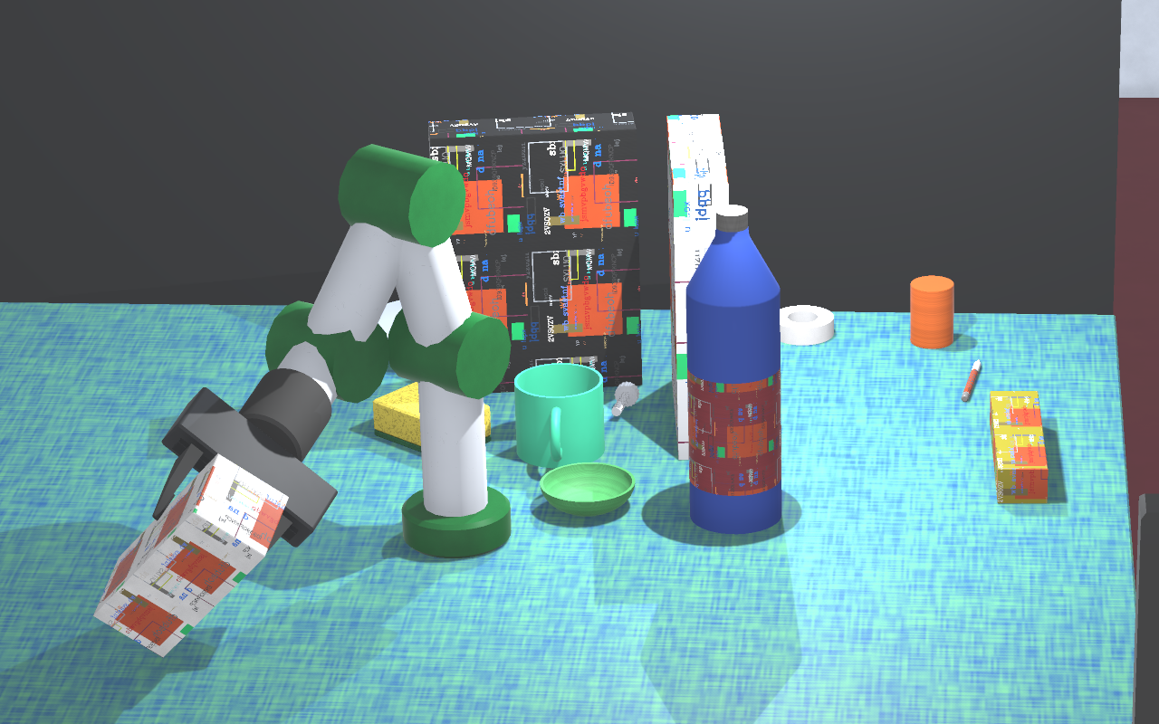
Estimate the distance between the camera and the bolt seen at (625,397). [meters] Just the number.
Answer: 3.95
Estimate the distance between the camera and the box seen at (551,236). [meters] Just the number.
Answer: 3.95
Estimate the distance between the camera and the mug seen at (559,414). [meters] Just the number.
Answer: 3.79
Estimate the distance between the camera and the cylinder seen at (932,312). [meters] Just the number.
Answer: 4.07
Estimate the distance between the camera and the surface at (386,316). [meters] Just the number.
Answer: 4.15
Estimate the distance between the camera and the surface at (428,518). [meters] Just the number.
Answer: 3.65
